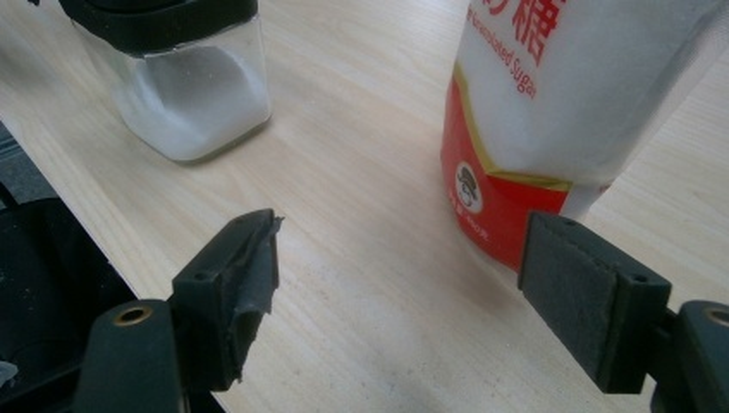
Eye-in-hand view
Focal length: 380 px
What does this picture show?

A black two-fingered gripper is over a light wooden table that holds a red and white bag of granulated sugar and a clear jar with a black top and white contents.

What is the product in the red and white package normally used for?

It is normally used to sweeten food and drinks.

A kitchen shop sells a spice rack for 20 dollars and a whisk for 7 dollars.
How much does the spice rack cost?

The spice rack costs 20 dollars.

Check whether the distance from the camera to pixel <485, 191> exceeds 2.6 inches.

yes

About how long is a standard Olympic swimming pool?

A standard Olympic swimming pool is 50 metres long.

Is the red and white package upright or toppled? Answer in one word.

Upright

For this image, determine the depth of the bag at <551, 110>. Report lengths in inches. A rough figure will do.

roughly 4 inches

